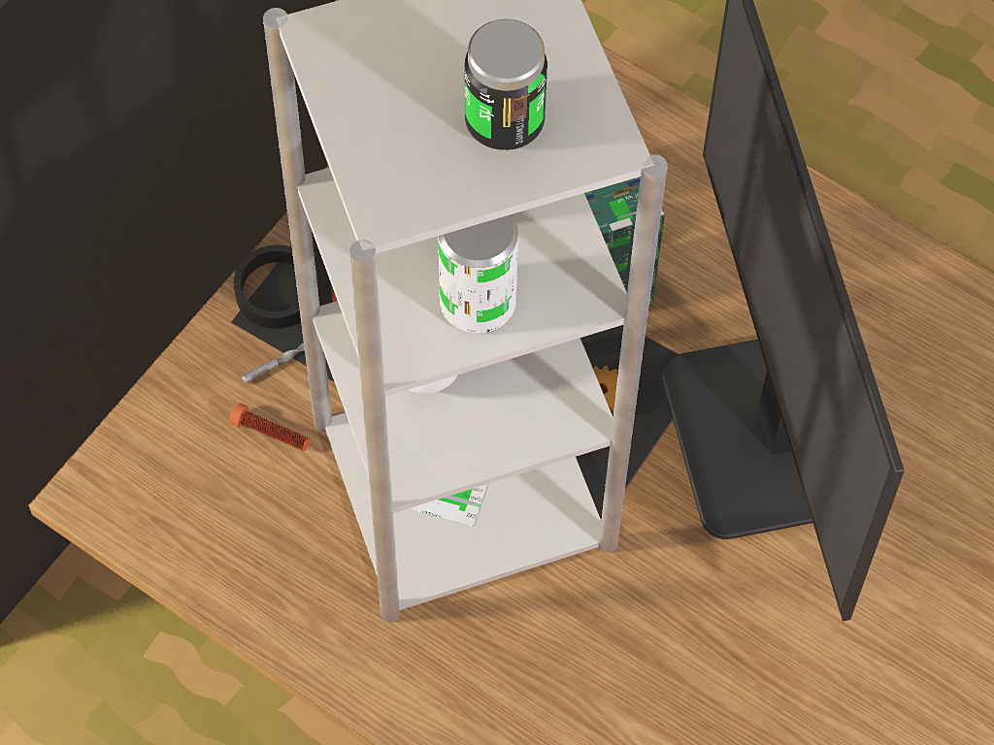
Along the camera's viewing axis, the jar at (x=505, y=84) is 1.8m out.
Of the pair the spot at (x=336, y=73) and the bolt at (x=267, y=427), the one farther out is the bolt at (x=267, y=427).
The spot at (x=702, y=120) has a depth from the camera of 2.8m.
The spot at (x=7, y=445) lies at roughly 3.1m from the camera.
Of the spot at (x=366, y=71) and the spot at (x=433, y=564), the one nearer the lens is the spot at (x=366, y=71).
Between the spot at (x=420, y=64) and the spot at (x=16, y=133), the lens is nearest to the spot at (x=420, y=64).
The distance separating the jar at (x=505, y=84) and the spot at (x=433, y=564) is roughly 0.8m.
